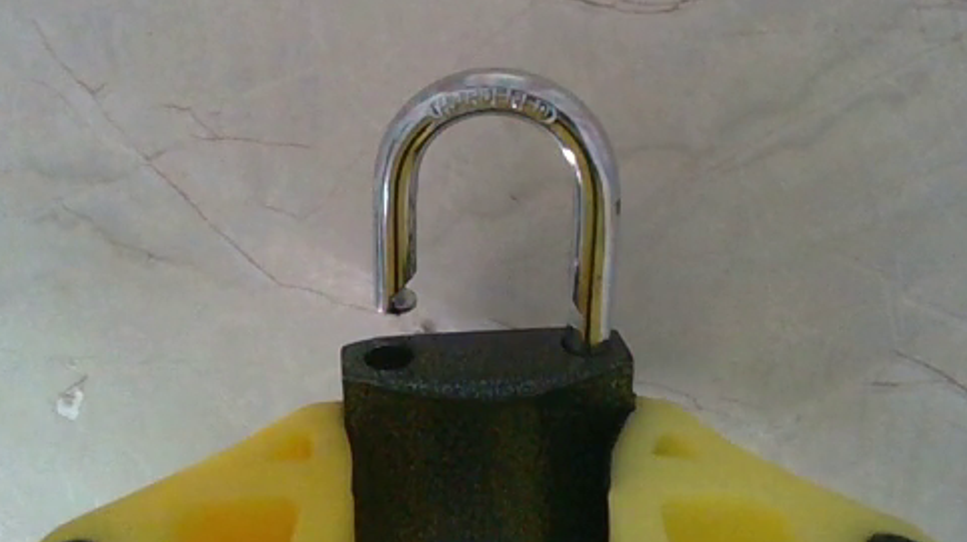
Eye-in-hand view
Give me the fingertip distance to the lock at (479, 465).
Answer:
Looks like 1.4 centimeters.
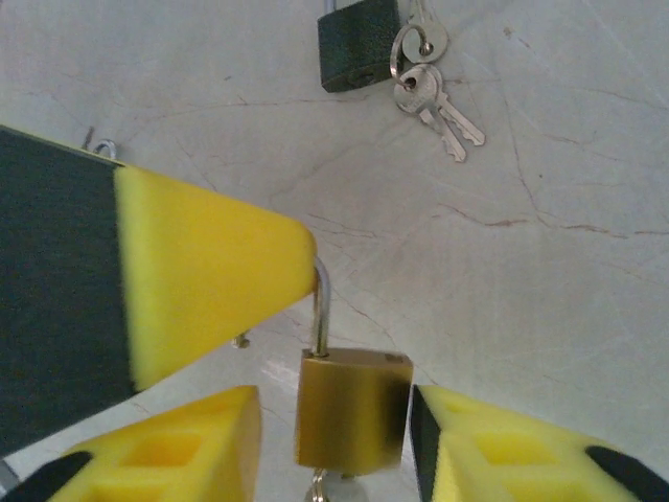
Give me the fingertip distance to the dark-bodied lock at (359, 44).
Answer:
Looks like 12.7 centimeters.
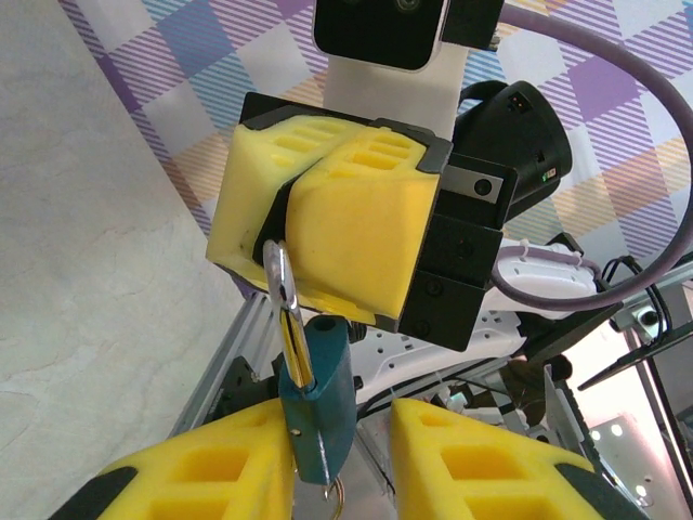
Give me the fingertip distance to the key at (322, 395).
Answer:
Looks like 1.7 centimeters.
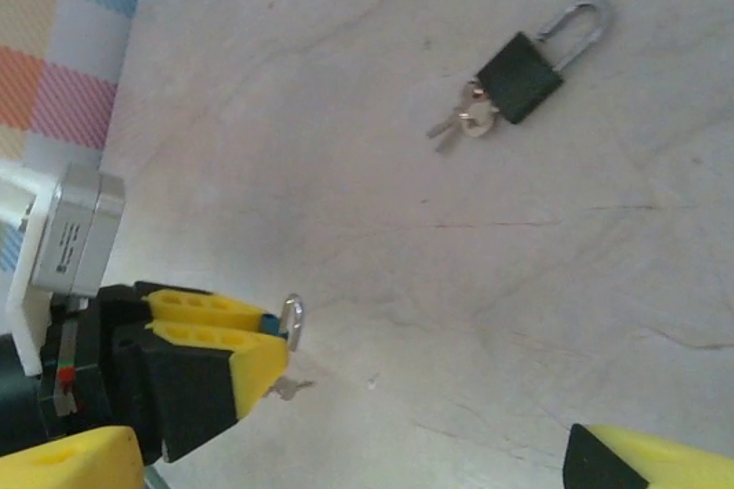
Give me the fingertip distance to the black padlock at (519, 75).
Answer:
Looks like 20.0 centimeters.
